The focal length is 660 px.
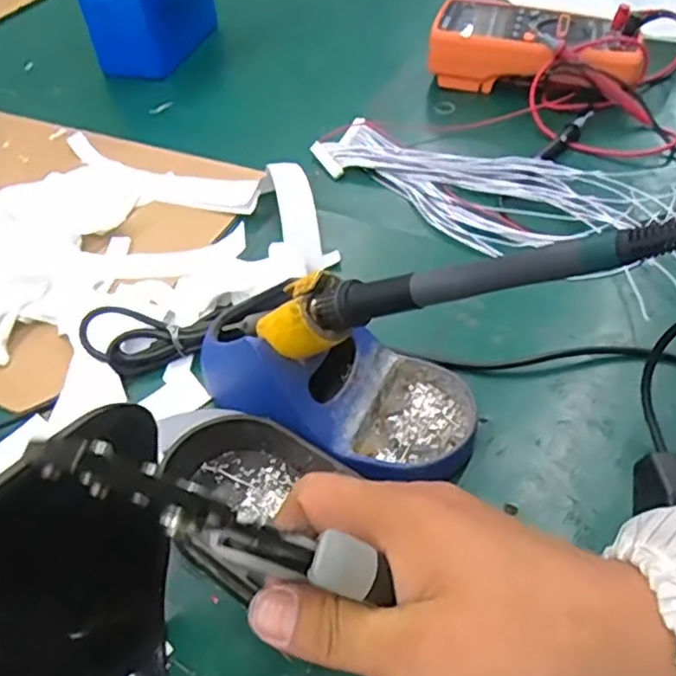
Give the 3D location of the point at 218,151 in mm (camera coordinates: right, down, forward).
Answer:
(-110, -170, 620)

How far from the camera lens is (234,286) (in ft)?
1.43

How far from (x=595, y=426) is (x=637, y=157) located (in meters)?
0.28

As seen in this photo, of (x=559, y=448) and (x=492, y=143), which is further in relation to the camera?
(x=492, y=143)

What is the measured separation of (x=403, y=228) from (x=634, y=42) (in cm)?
26.3

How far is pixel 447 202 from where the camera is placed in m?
0.50

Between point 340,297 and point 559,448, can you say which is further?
point 559,448

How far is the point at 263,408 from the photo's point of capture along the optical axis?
0.35 meters

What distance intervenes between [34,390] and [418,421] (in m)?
0.23

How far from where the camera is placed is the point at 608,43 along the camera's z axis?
0.56m

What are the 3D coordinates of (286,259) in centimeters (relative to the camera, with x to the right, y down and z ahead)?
(-3.4, -5.2, 44.9)

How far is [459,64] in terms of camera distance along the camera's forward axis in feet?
1.96

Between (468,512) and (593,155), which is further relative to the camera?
(593,155)

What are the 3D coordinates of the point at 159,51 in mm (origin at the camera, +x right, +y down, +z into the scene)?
(-171, -274, 652)

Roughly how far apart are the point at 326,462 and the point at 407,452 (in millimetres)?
47

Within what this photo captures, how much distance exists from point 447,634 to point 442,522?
1.30 inches

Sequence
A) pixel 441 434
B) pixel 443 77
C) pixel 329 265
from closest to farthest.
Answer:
pixel 441 434 → pixel 329 265 → pixel 443 77

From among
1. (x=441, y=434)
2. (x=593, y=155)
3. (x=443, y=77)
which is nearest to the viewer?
(x=441, y=434)

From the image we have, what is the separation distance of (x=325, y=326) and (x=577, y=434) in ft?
0.51

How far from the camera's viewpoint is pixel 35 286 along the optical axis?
44.8cm

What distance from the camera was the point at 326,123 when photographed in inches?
24.38

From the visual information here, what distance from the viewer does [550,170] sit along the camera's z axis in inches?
19.78

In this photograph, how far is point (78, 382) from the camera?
1.306 ft
